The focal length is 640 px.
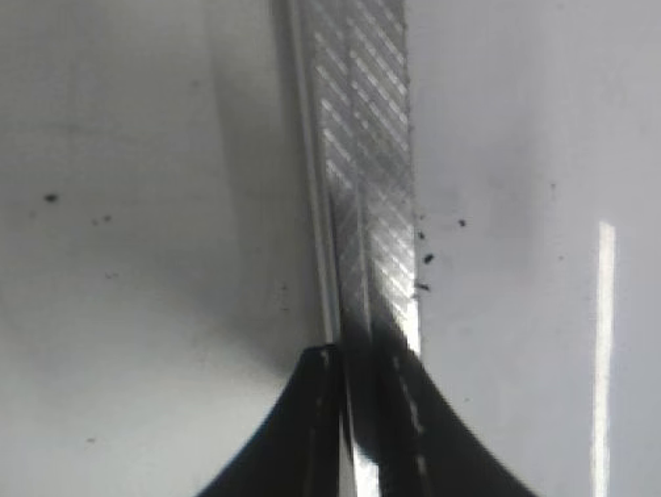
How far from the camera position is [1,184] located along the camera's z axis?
0.311 feet

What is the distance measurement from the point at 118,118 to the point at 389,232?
0.04 metres

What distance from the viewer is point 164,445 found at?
0.378 ft

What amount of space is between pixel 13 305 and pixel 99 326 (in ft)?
0.04

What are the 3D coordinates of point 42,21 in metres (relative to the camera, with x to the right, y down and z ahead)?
(-0.040, -0.031, 0.089)

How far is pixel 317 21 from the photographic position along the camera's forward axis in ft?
0.31

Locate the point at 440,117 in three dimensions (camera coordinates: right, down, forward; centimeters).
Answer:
(1.8, -2.2, 10.6)

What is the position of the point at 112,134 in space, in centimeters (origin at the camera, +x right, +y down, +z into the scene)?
(-3.2, -1.7, 9.6)

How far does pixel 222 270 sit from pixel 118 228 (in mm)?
18

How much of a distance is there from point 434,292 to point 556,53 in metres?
0.05

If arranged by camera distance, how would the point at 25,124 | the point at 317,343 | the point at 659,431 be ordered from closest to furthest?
the point at 25,124
the point at 317,343
the point at 659,431

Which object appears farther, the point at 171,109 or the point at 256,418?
the point at 256,418

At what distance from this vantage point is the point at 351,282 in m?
0.11

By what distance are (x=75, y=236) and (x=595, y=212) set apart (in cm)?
9.1

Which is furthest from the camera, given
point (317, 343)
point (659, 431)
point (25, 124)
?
point (659, 431)

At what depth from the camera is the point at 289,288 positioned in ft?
0.36

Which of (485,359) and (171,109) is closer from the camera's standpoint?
(171,109)

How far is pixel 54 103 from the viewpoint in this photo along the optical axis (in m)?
0.09

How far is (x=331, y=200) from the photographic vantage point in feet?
0.33

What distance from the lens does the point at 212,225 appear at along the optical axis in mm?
104

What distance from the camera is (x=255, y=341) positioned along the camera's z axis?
11.3 centimetres

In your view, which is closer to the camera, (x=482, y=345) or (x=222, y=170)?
(x=222, y=170)
